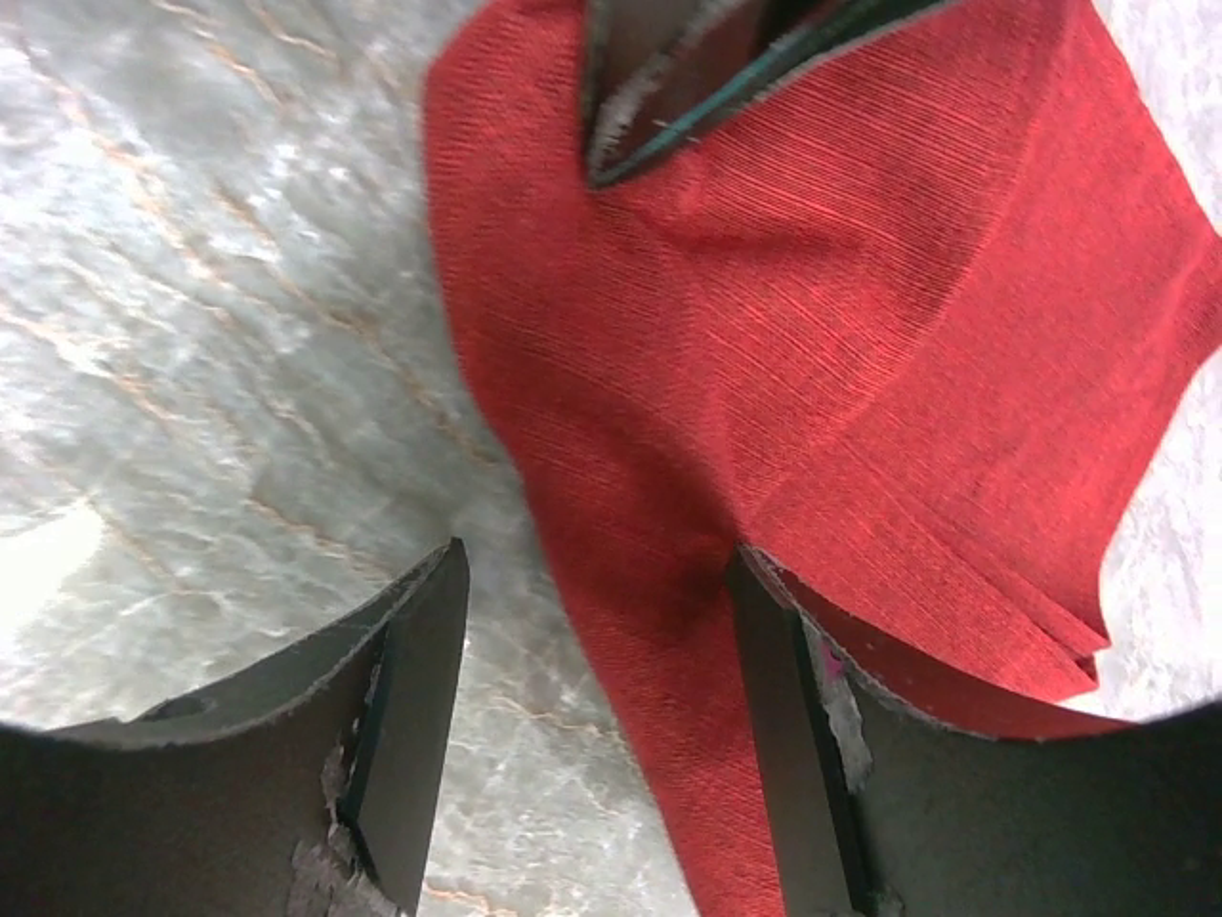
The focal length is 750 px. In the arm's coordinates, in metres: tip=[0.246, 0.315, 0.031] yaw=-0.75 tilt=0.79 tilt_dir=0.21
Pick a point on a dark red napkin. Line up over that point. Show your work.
Dark red napkin: pixel (884, 339)
Where the gripper would land: (566, 543)
Gap right in the picture ≈ 0.082 m
Gap up in the picture ≈ 0.041 m
Picture right, in the arm's axes = (cos(yaw), sin(yaw)) = (cos(-0.75), sin(-0.75)) = (0.732, -0.682)
Picture up, in the arm's axes = (-sin(yaw), cos(yaw)) = (0.682, 0.732)
Move = gap right * picture right + gap up * picture up = 0.082 * (0.732, -0.682) + 0.041 * (0.682, 0.732) = (0.088, -0.026) m
Target = tip + move = (0.246, 0.315) + (0.088, -0.026) = (0.334, 0.289) m
Length of the move = sqrt(0.088^2 + (-0.026)^2) = 0.092 m
Lined up before moving (within 0.02 m)? 0.092 >= 0.02, so no
